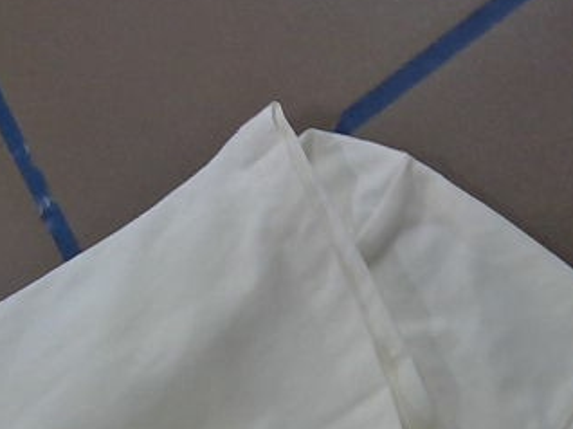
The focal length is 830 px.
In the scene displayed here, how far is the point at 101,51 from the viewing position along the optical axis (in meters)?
0.404

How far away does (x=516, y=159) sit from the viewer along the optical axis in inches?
12.33

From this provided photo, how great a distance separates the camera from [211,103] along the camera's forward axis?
37.2 centimetres

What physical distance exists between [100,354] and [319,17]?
0.571ft

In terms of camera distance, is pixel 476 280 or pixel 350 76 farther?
pixel 350 76

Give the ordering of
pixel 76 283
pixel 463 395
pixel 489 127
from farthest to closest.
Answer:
pixel 76 283, pixel 489 127, pixel 463 395

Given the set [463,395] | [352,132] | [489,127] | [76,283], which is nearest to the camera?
[463,395]

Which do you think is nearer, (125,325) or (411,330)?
(411,330)

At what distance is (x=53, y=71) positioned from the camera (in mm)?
413

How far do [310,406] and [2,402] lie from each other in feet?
0.494

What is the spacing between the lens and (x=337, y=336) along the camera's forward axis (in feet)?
1.060

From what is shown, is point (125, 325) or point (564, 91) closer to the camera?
point (564, 91)

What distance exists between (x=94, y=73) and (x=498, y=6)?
18.9 cm

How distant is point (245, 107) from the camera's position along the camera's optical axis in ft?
1.193

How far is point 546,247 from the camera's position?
0.301 metres

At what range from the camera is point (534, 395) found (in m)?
0.290

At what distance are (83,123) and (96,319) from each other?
0.095 meters

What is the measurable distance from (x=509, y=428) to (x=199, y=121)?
7.26 inches

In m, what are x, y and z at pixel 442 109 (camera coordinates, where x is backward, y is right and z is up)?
(-0.330, 0.062, 0.042)

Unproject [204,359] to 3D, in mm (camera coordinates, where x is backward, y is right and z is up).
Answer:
(-344, -34, -60)

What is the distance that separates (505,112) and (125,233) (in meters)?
0.171

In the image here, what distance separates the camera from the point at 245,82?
0.367m

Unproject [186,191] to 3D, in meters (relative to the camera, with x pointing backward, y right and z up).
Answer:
(-0.365, -0.043, 0.010)
